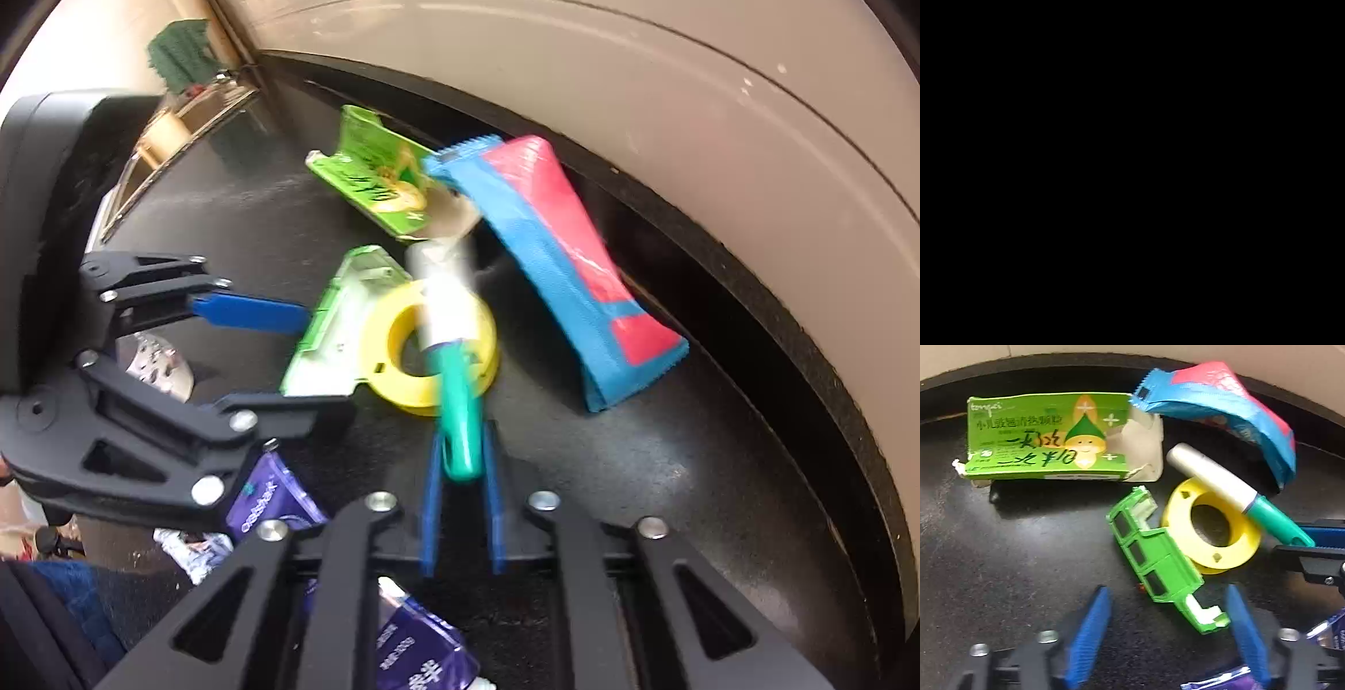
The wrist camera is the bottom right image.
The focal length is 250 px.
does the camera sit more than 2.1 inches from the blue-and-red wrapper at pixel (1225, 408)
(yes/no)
yes
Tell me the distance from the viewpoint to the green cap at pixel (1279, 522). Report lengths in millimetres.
The green cap at pixel (1279, 522) sits about 115 millimetres away.
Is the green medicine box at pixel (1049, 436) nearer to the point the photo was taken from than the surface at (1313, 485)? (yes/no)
yes
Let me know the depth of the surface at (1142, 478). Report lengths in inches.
5.9 inches.
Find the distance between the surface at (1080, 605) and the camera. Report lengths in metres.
The depth is 0.125 metres.
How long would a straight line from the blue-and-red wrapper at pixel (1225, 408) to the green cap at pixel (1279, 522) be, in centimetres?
Just about 6.7 centimetres.
